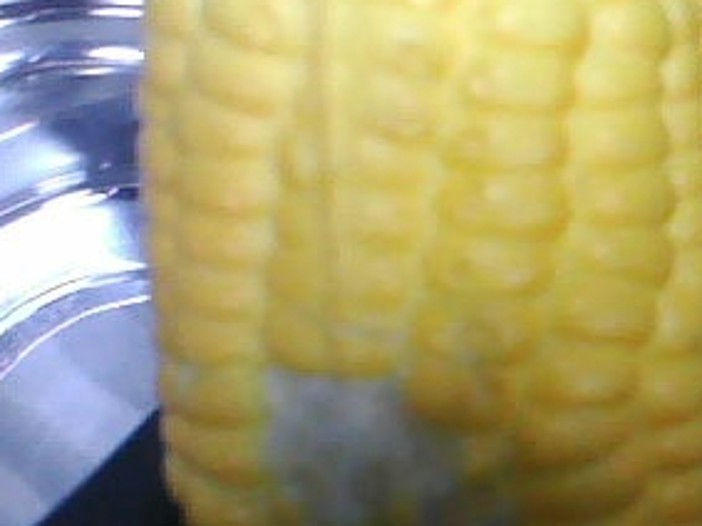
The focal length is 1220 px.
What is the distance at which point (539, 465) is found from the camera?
8.4 centimetres

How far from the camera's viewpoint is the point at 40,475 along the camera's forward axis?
439 mm

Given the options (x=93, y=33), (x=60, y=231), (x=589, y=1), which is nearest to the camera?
(x=589, y=1)

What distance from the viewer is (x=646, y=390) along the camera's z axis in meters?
0.085

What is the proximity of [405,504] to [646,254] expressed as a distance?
2.4 centimetres

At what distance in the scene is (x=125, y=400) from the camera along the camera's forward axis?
17.56 inches

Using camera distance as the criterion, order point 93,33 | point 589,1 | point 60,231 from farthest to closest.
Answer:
1. point 60,231
2. point 93,33
3. point 589,1

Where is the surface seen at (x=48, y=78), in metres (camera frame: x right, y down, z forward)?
(-0.091, -0.056, 0.379)

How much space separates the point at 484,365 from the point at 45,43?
315 millimetres

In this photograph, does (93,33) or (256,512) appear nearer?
(256,512)

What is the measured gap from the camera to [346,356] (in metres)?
0.084

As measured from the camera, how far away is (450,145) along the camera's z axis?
0.080m

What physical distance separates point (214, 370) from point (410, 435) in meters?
0.015

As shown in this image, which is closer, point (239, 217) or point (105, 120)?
point (239, 217)

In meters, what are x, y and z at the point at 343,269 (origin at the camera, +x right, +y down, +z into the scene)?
(0.000, 0.000, 0.083)

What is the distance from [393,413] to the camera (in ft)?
0.275

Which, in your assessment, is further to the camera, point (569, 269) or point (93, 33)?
point (93, 33)

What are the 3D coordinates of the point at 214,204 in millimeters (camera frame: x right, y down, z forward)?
(-9, -4, 87)

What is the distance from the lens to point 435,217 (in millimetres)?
81

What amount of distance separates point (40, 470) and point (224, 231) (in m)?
0.373

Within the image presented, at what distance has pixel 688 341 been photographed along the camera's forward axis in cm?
8.8
